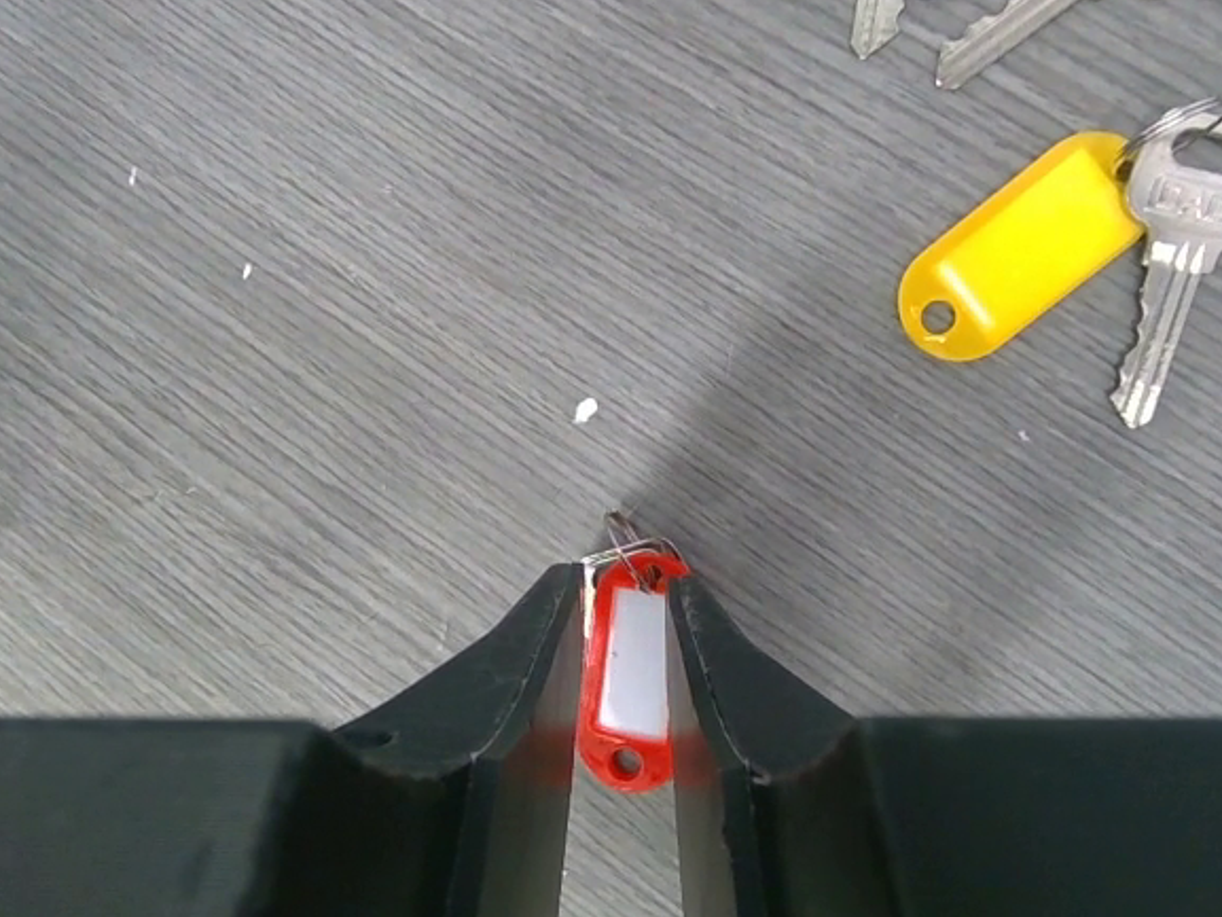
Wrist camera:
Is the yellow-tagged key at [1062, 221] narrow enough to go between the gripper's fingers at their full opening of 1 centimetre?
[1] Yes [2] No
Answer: [2]
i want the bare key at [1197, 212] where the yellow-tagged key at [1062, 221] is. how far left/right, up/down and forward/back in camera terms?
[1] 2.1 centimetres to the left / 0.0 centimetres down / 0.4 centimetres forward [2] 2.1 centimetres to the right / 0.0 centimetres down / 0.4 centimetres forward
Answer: [1]
